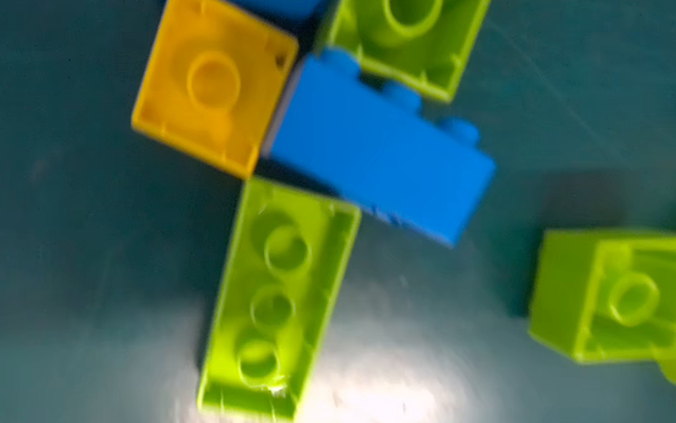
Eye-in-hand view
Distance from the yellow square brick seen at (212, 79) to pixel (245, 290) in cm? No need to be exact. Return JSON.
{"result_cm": 5}

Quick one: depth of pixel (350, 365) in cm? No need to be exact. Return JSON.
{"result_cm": 14}

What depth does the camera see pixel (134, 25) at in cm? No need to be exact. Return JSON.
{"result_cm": 11}

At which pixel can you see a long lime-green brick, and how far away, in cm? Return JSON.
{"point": [277, 301], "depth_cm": 12}

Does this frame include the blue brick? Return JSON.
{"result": true}

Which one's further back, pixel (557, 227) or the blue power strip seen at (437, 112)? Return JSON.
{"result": null}

